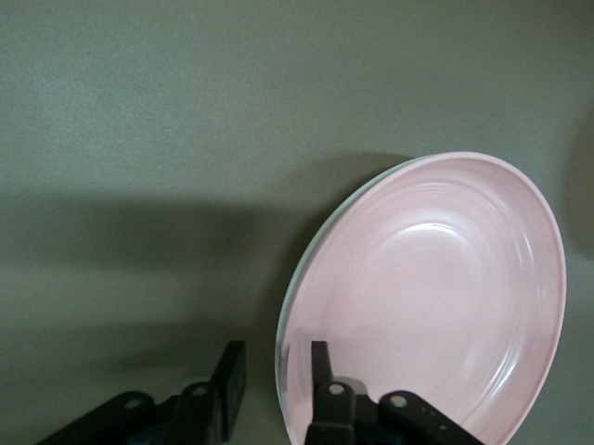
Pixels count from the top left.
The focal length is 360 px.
I need the actual distance from the spot at 174,417 to the spot at 213,430, not the on-screen one. I need it in metres.
I get 0.011 m.
Give me the depth of the spot at 548,31. I need it in metres.
I'd estimate 0.234 m.
Please verify whether the lens is less than 0.23 m from the spot at 174,417.
yes
